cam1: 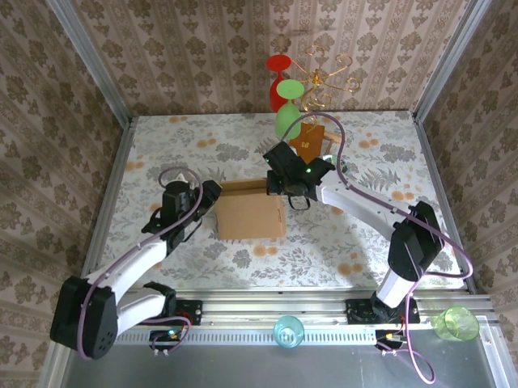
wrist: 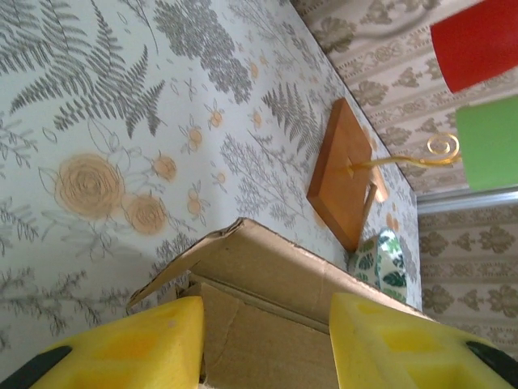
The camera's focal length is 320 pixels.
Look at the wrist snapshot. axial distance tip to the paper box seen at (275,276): 1.7 centimetres
